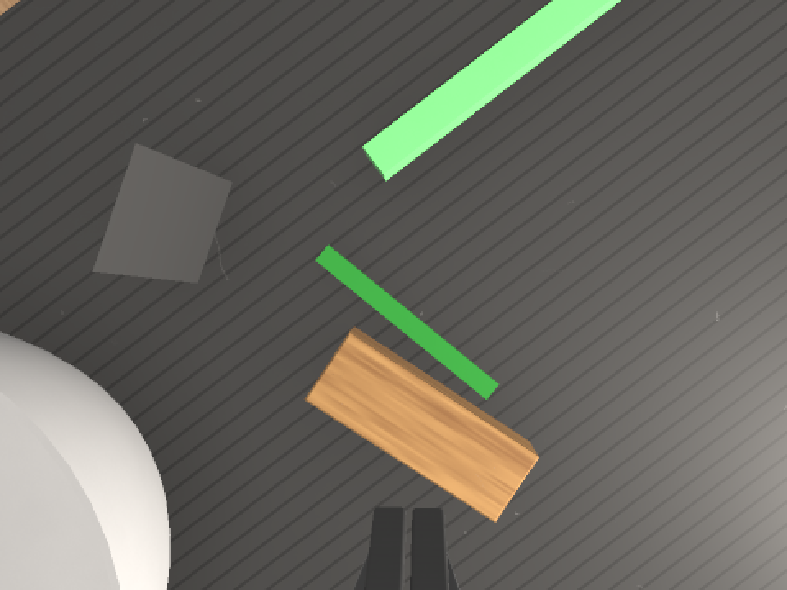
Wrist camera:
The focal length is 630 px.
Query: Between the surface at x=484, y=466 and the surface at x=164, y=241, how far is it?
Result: approx. 152 mm
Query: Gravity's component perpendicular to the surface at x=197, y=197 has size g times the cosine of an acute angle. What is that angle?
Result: approx. 73 deg
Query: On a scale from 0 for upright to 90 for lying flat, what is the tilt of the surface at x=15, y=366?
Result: approx. 5 deg
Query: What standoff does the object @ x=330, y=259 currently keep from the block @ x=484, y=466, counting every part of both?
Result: approx. 5 mm
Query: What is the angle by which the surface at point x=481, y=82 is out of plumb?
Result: approx. 89 deg
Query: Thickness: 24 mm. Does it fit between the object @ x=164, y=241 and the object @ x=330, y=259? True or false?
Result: true
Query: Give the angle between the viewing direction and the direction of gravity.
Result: approx. 3 deg
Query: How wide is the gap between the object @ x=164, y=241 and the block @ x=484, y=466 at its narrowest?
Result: approx. 66 mm
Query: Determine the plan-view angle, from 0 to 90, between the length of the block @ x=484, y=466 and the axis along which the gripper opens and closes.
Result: approx. 32 deg
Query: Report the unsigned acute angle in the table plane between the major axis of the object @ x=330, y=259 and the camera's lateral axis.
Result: approx. 39 deg
